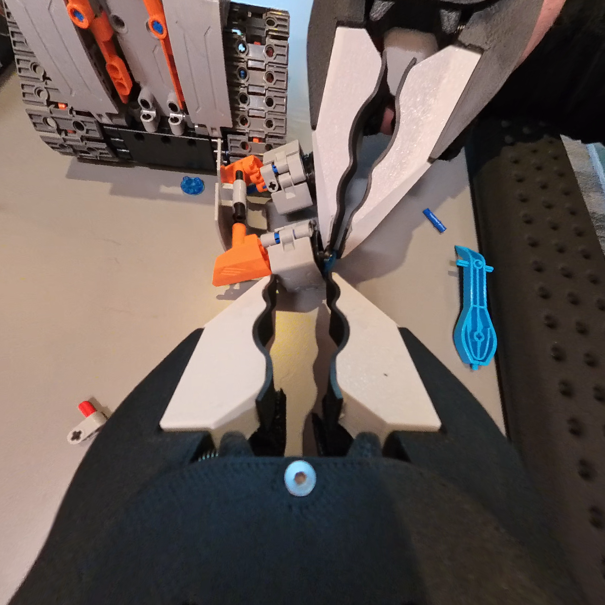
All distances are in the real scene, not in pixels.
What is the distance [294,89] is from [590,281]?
0.991 ft

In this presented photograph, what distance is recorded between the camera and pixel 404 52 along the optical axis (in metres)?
0.124

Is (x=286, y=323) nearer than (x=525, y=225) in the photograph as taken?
Yes

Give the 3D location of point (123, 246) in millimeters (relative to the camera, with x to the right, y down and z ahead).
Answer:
(-120, -38, 171)

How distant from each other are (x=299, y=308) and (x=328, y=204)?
0.226 ft

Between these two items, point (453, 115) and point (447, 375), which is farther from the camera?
point (453, 115)

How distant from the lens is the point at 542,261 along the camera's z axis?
0.190 metres

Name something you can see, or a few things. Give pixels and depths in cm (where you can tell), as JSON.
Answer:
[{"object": "clear blue round stud", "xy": [192, 185]}, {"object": "large tracked model", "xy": [131, 82], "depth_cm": 14.7}, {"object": "loose blue pin", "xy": [434, 220], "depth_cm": 21.0}, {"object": "small grey-and-orange brick assembly", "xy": [242, 262], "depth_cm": 13.8}, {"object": "red axle", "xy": [86, 408], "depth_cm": 13.2}, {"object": "black perforated mat", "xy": [540, 294], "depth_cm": 18.1}]

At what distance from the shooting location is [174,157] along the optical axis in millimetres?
178

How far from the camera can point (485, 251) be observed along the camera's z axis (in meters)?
0.206

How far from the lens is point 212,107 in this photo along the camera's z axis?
14.4 cm

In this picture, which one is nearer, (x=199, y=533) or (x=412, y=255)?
(x=199, y=533)

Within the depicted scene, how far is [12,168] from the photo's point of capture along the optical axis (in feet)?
0.585

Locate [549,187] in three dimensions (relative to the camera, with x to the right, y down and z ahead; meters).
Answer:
(0.214, -0.100, 0.219)

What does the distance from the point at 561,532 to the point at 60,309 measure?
30.5 cm

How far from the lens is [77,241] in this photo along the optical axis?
6.58 inches

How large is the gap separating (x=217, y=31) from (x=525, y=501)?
19.6 centimetres

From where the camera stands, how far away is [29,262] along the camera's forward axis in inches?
6.22
